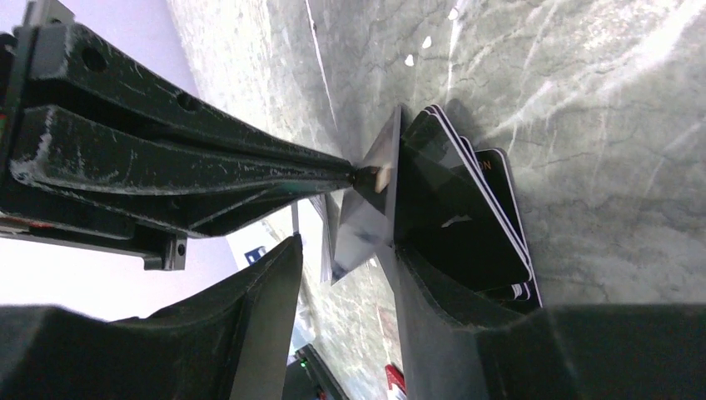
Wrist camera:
how far away is pixel (242,82) from the camera in this shot
Answer: 32.2 centimetres.
Estimate the distance from the camera to pixel (556,105).
Answer: 8.2 centimetres.
Tell me how far into the scene pixel (213,203) sits, measured from the camera.
Answer: 16.7 centimetres.
How much distance separates the camera from pixel (415,244)?
Answer: 12.8 centimetres.
Which is nearer to us in this shot, pixel (489,230) or pixel (657,212)?
Answer: Pixel (657,212).
Taking depth into account, what's the distance between pixel (242,82) and pixel (415,244)?
Answer: 25.9 centimetres.
